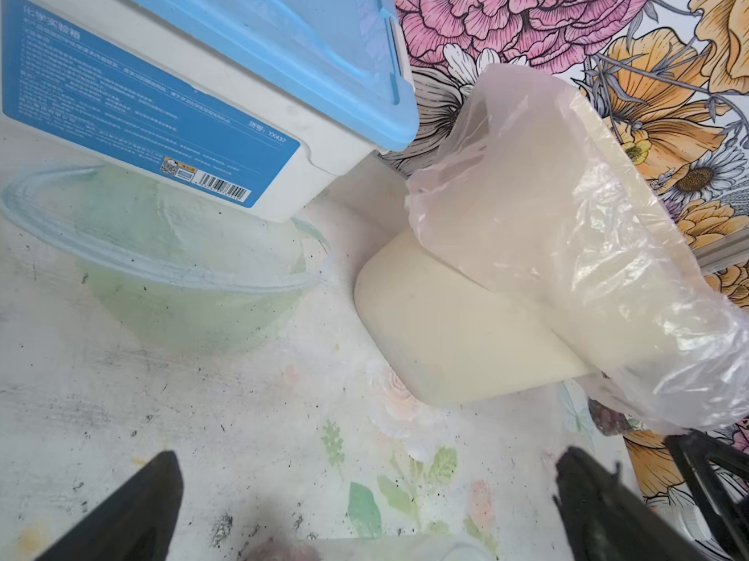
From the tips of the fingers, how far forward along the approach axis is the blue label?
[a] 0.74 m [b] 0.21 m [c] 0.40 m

b

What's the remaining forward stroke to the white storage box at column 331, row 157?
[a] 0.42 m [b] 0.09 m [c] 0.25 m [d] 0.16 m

c

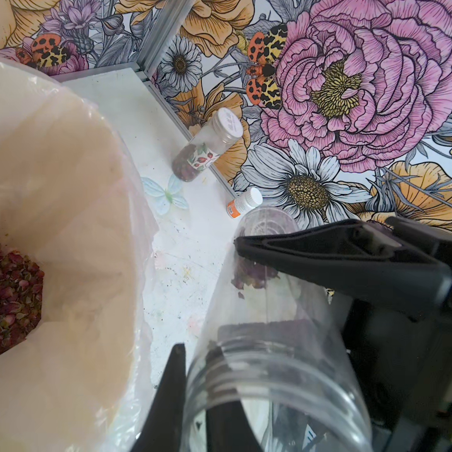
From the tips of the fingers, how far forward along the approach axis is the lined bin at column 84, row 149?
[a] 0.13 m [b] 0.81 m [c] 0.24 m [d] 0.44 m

a

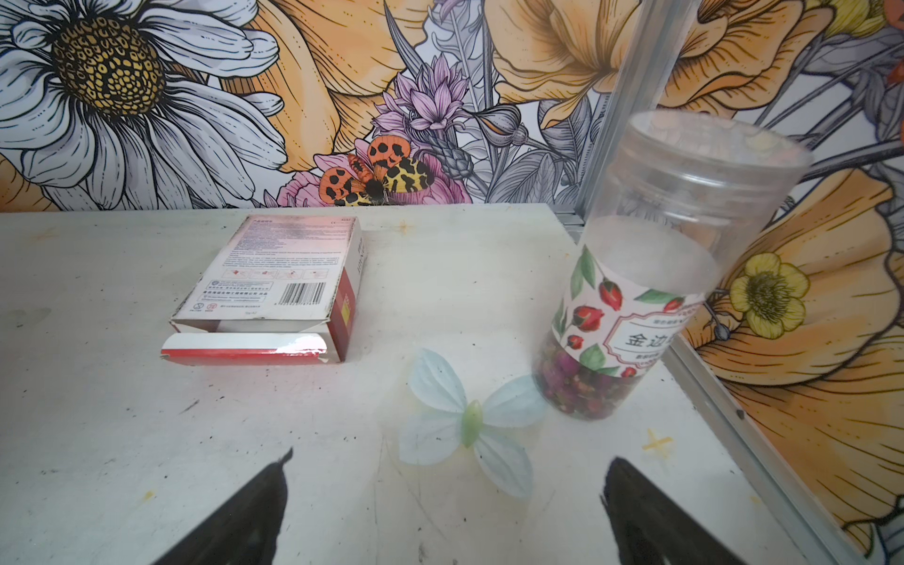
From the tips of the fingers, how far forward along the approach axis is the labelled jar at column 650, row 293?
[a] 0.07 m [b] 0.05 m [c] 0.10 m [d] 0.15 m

a

